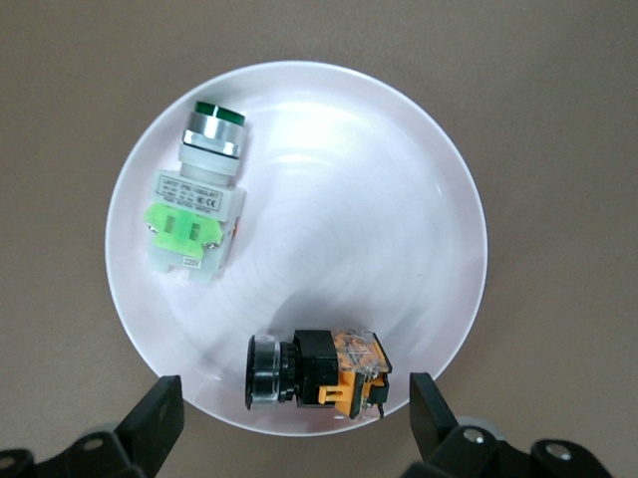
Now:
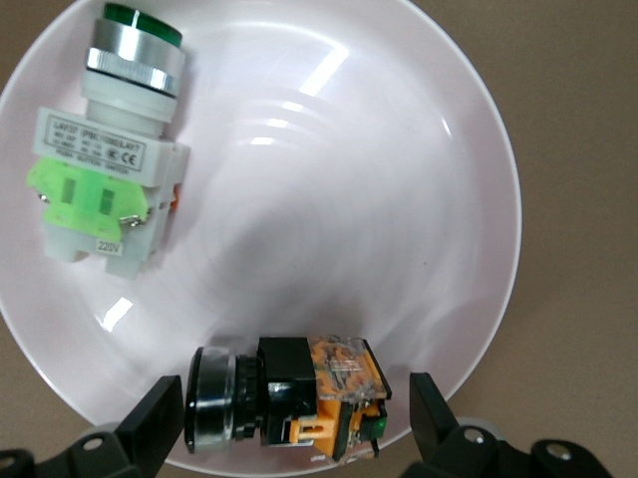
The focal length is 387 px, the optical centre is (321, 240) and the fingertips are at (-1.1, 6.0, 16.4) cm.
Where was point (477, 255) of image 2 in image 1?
[457, 269]
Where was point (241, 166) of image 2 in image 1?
[283, 204]
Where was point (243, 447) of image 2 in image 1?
[285, 408]
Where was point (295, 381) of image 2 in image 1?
[322, 359]
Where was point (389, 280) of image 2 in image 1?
[392, 287]
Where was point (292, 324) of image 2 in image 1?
[319, 320]
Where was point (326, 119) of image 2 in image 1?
[344, 169]
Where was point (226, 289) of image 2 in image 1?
[270, 294]
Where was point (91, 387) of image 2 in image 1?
[174, 368]
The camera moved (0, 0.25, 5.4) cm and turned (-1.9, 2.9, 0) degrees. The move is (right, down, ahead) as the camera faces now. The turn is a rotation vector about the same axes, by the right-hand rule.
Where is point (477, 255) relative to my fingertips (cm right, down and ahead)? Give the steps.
Same point in image 1: (457, 269)
Lens distortion: small
Corrected for the turn = (457, 269) rotated by (1.9, -2.9, 0) degrees = (435, 256)
Shift in x = 435 - 477 = -42 px
Pixels from centre = 435 - 321 = 114 px
Depth = (focal length * move right - pixels from centre * move ahead) / shift = (387 * 0 - 114 * 5.4) / (-42) = (0 - 615.6) / (-42) = -615.6 / (-42) = 14.7 cm
Right of the camera = (x - centre x) * depth / focal length = (477 - 321) * 14.7 / 387 = 5.9 cm
Down from the camera = (y - centre y) * depth / focal length = (255 - 240) * 14.7 / 387 = 0.6 cm
Offset = (right, down, depth) - fingertips = (5.9, 0.6, 14.7) - (-1.1, 6.0, 16.4) = (7.0, -5.4, -1.7) cm
If I closed now, would that point be between the fingertips? no
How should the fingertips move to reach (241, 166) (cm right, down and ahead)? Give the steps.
Same point in image 1: (283, 204)
Lens distortion: small
Corrected for the turn = (283, 204) rotated by (1.9, -2.9, 0) degrees = (263, 191)
Shift in y = 191 - 166 = 25 px
Pixels from centre = 191 - 240 = -49 px
Depth = (focal length * move down - pixels from centre * move ahead) / shift = (387 * 0.25 - (-49) * 5.4) / 25 = (96.75 - (-264.6)) / 25 = 361.35 / 25 = 14.5 cm
Right of the camera = (x - centre x) * depth / focal length = (241 - 321) * 14.5 / 387 = -3.0 cm
Down from the camera = (y - centre y) * depth / focal length = (166 - 240) * 14.5 / 387 = -2.8 cm
Offset = (right, down, depth) - fingertips = (-3.0, -2.8, 14.5) - (-1.1, 6.0, 16.4) = (-1.9, -8.8, -1.9) cm
If I closed now, would that point be between the fingertips? no
